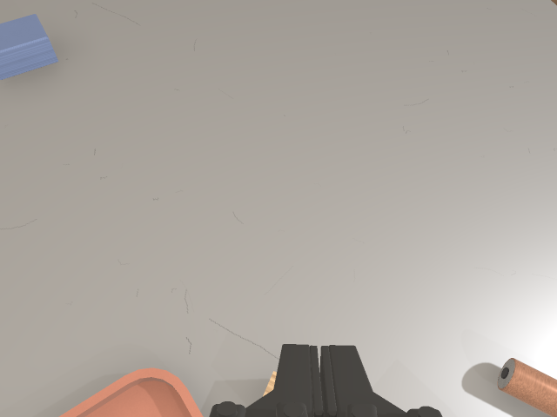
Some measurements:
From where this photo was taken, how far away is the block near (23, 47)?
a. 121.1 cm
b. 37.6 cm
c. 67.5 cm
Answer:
b
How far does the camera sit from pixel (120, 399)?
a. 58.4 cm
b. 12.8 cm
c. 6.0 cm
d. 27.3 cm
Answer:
d
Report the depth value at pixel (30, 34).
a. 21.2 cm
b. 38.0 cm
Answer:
b
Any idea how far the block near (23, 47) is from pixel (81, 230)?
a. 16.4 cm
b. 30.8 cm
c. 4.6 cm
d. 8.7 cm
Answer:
a
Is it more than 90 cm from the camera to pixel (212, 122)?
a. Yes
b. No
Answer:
b
